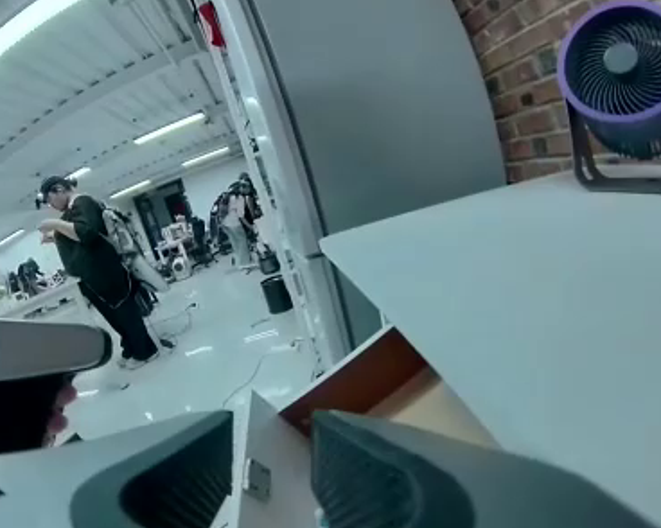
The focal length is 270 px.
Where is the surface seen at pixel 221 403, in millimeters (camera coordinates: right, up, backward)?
(-489, -658, -1112)

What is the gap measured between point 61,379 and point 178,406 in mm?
1332

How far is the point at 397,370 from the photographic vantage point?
39.2 cm

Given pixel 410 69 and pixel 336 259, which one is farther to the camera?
pixel 410 69

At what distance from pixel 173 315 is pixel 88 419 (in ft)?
5.075

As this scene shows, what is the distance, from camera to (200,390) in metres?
1.218

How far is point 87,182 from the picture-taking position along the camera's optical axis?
10.096ft

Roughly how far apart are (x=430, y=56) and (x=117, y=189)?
443.6cm

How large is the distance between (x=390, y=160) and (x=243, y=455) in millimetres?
559

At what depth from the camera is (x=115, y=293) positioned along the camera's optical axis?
145.4 cm

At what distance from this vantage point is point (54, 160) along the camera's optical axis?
2.581 metres

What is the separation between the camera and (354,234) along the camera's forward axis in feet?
1.151

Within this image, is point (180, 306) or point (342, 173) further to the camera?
point (180, 306)

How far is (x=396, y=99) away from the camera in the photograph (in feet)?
1.730

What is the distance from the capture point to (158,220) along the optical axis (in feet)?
12.056

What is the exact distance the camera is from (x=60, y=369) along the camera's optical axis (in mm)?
92

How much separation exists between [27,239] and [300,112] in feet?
16.247

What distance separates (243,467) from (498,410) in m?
0.269

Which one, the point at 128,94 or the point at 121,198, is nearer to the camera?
the point at 128,94

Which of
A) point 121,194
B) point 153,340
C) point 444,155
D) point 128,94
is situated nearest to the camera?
point 444,155

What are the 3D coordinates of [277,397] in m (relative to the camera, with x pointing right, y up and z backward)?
(-0.217, -0.591, -1.103)

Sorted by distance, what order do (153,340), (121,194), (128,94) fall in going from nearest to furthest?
(153,340) → (128,94) → (121,194)

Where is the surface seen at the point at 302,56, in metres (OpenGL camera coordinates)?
(-0.038, 0.408, -0.469)
